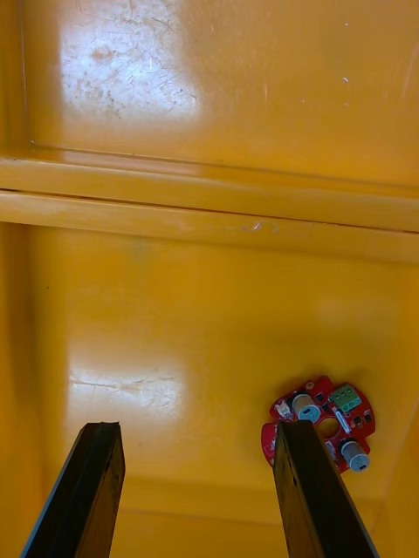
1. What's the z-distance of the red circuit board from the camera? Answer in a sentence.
The depth is 26.2 cm.
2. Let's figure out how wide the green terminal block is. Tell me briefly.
1.7 cm, roughly.
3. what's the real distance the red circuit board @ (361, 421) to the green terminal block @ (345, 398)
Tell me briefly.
roughly 3.2 cm
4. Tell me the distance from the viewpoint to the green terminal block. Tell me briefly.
Somewhere near 25.0 cm.
